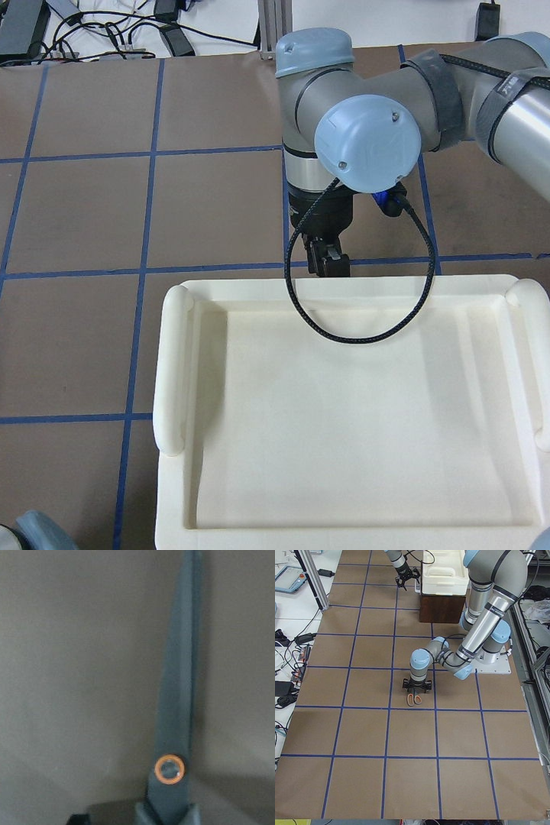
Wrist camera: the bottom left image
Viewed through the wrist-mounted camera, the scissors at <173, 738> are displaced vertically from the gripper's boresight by 4.4 cm up.
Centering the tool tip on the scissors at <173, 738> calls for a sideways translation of 1.1 cm left.
